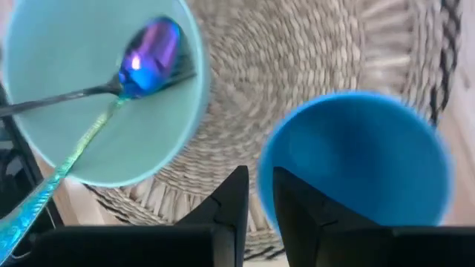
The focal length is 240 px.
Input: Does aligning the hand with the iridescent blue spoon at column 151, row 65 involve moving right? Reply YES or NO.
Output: NO
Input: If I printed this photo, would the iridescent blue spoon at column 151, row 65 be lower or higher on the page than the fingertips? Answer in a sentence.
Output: In the photo, the iridescent blue spoon at column 151, row 65 appears higher than the fingertips.
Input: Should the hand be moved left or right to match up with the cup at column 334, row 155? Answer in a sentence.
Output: For alignment with the cup at column 334, row 155, the direction of travel is right.
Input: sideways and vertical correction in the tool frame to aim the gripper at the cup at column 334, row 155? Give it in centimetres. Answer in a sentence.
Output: To center the cup at column 334, row 155 on the tool axis, the gripper moves 6.2 cm right and 2.2 cm down.
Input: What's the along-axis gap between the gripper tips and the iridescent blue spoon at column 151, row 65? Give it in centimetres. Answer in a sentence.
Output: Ignoring sideways offset, the iridescent blue spoon at column 151, row 65 is ahead of the fingertips along the approach axis by 8.7 cm.
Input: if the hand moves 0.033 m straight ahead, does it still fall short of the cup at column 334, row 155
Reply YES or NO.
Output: YES
